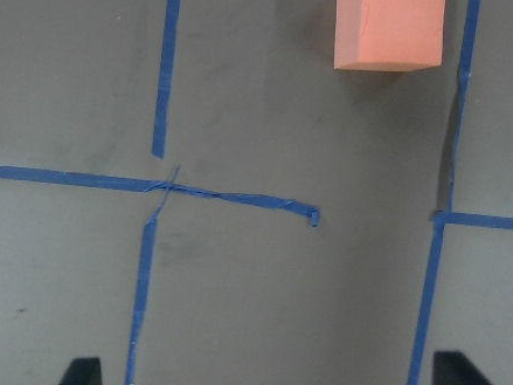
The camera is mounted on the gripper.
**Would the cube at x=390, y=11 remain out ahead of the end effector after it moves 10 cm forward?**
yes

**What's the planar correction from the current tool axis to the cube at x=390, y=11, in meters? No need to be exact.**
right 0.10 m and up 0.14 m

